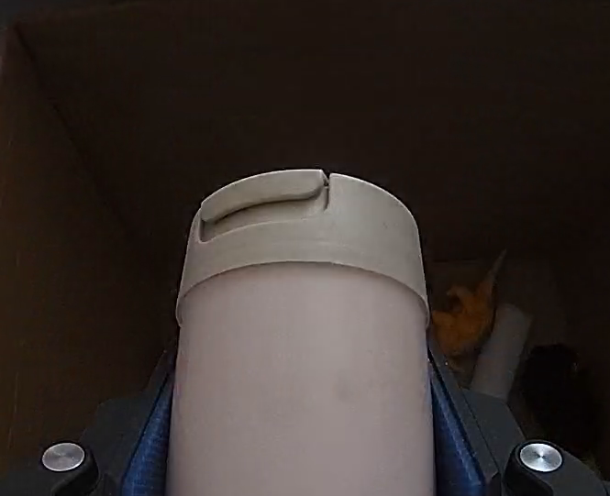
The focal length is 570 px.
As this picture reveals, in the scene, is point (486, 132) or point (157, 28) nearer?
point (157, 28)

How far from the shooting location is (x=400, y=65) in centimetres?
23.5

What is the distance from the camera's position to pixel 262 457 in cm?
7.9

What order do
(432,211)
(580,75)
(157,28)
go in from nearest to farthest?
(157,28) → (580,75) → (432,211)

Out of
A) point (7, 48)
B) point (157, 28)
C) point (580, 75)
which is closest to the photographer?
point (7, 48)

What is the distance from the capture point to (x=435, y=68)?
9.32 inches

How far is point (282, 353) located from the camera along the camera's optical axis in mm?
86

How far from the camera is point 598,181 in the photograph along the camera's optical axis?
1.146 feet

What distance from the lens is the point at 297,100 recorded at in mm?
254

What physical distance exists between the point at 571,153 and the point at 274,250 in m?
0.281

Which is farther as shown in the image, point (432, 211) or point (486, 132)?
point (432, 211)

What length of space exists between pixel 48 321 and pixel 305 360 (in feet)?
0.561

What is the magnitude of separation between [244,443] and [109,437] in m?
0.024

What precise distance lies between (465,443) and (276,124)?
0.210 m

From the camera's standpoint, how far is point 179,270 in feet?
1.428

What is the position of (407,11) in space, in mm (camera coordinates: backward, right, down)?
(-204, 40, -92)

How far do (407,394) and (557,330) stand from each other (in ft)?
1.366

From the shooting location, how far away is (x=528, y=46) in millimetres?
224

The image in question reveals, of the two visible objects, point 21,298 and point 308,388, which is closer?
point 308,388

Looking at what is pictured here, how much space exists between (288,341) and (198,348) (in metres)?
0.017

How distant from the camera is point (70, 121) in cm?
24.8

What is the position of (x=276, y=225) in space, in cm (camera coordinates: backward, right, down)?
(-9.5, -0.5, -0.4)

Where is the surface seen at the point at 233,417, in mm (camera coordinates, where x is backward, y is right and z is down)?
(-84, -11, 26)
